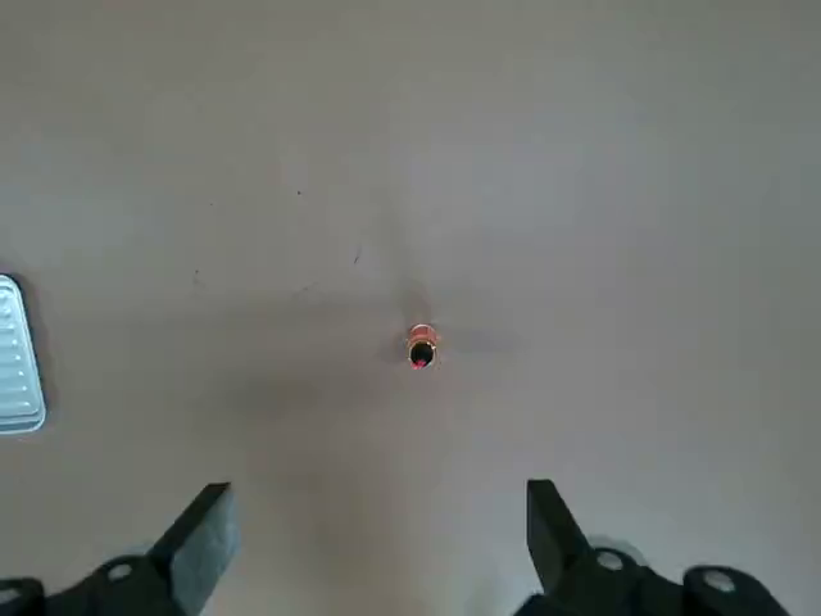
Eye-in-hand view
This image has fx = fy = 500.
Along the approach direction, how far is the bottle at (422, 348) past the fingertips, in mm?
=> 382 mm
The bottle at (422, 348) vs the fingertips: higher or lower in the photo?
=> higher
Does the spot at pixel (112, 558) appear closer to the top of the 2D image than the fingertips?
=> no
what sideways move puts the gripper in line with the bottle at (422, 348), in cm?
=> right: 1.8 cm
